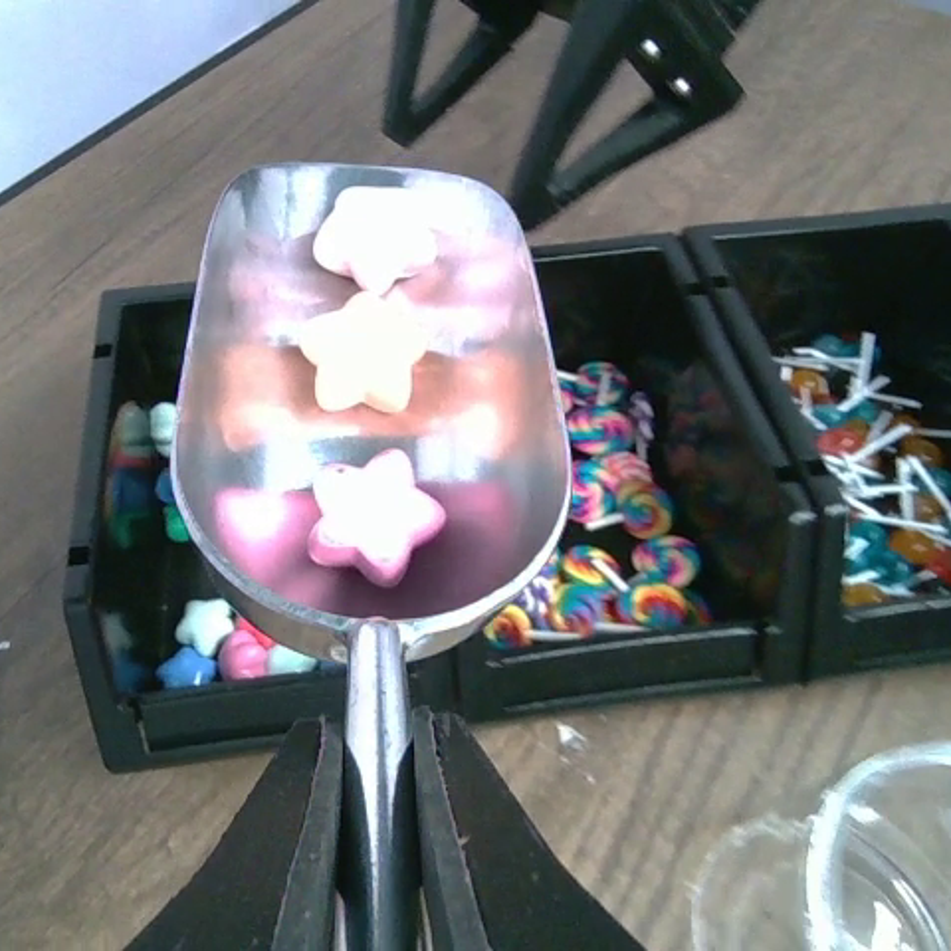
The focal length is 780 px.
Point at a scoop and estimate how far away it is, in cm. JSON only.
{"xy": [478, 426], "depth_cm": 12.4}
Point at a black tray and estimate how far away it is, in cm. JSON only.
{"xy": [910, 276], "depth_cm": 34.3}
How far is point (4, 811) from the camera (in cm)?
28.2
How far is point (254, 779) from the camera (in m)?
0.29
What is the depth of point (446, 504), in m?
0.12
